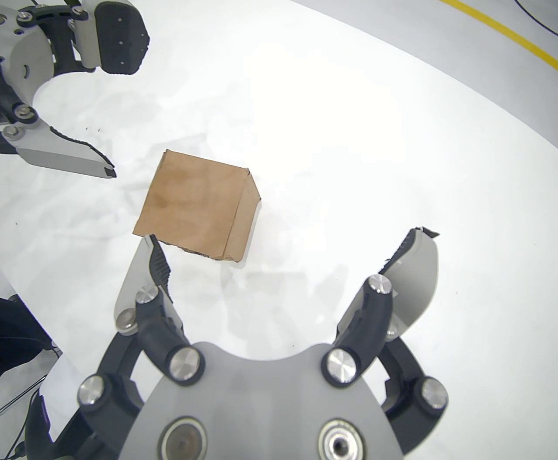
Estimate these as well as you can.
more distant of point (128, 401) / point (216, 188)	point (216, 188)
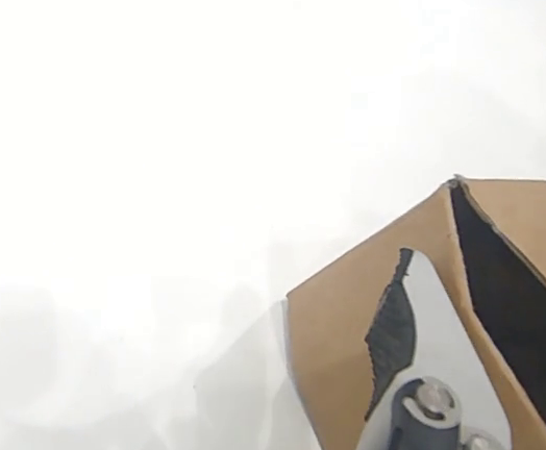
more distant of point (471, 389) / point (188, 213)	point (188, 213)
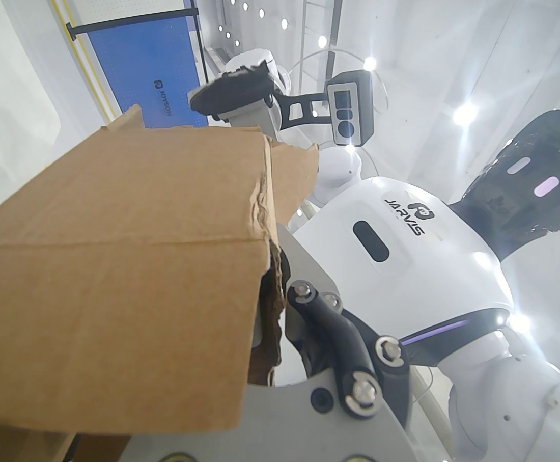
more distant of point (298, 266) / point (478, 447)	point (478, 447)
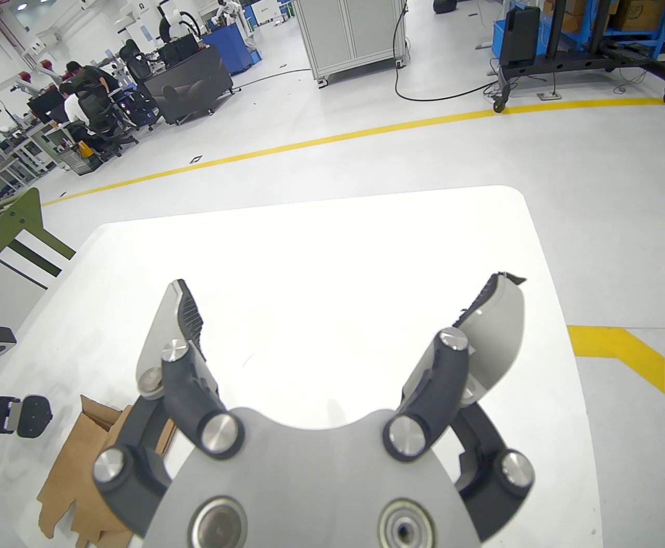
more distant of point (183, 135) / point (239, 346)	point (183, 135)
